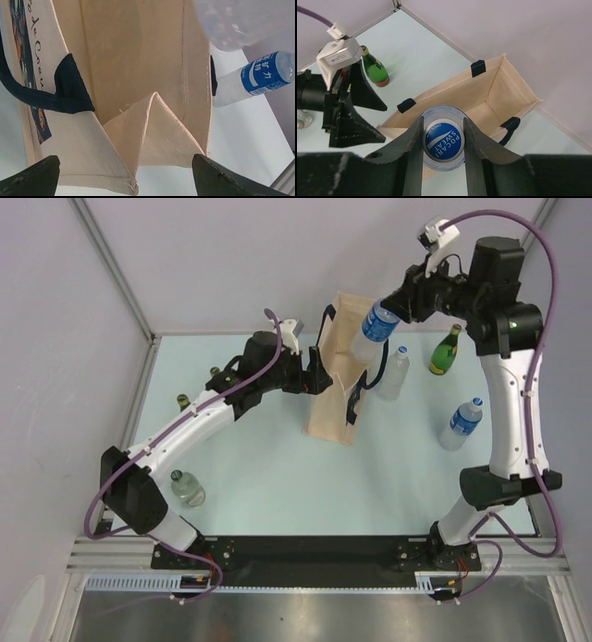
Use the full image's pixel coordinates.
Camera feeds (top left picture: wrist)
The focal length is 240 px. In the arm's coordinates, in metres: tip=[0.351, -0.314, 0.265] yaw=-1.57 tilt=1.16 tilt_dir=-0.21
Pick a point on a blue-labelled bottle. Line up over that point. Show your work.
Blue-labelled bottle: pixel (263, 74)
Spot straight below the gripper: (122, 160)
Offset right in the image ≈ 0.321 m
Offset up in the image ≈ 0.176 m
Image right, in the arm's axes = (cos(yaw), sin(yaw)) = (cos(-1.57), sin(-1.57)) = (0.001, -1.000)
Image up, in the arm's axes = (-sin(yaw), cos(yaw)) = (1.000, 0.001)
Move = offset right × image right + offset up × image up = 0.321 × (0.001, -1.000) + 0.176 × (1.000, 0.001) = (0.176, -0.321) m
Goal = tip + move = (0.351, -0.314) + (0.176, -0.321) = (0.527, -0.635) m
Length of the move = √(0.176² + (-0.321)²) = 0.366 m
Lined up already (within 0.02 m)? 0.366 ≥ 0.02, so no
